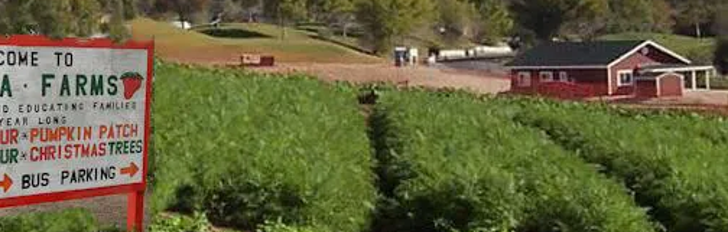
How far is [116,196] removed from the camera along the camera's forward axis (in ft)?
26.7

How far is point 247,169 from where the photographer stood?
1026 cm

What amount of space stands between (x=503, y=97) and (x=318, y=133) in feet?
56.2

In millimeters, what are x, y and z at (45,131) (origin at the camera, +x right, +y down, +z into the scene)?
(-1803, 90, 7166)

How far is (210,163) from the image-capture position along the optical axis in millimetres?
10561

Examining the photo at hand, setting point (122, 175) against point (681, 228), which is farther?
point (681, 228)

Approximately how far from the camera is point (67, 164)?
290 inches

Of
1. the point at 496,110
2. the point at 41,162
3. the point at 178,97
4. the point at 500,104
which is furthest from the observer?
the point at 500,104

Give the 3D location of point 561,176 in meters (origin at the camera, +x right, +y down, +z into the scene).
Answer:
(1.65, 0.51, 10.67)

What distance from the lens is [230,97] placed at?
54.4ft

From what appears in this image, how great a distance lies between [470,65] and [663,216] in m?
68.2

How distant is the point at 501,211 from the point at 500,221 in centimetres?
13

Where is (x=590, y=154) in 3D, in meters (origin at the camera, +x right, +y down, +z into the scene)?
(2.43, 0.42, 13.73)

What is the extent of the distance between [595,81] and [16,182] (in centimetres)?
4814

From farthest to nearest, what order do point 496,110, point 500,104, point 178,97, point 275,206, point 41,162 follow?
point 500,104
point 496,110
point 178,97
point 275,206
point 41,162

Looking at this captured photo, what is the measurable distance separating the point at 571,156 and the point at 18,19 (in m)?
52.6

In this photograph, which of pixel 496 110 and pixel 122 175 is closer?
pixel 122 175

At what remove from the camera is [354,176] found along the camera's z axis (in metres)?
11.1

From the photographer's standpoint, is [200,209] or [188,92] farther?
[188,92]

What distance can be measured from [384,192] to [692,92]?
143ft

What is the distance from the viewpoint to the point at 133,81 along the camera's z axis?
25.5ft

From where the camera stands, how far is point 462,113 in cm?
1723

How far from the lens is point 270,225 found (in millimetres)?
9208
